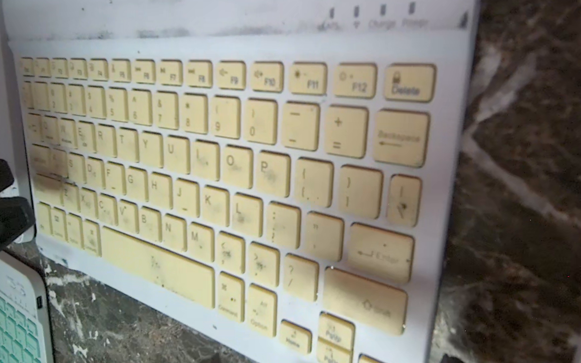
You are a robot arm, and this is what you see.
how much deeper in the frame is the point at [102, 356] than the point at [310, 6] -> 12.1cm.
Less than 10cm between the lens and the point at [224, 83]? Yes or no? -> No.
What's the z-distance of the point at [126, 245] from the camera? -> 18.1cm.
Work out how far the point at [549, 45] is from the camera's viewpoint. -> 7.6cm.
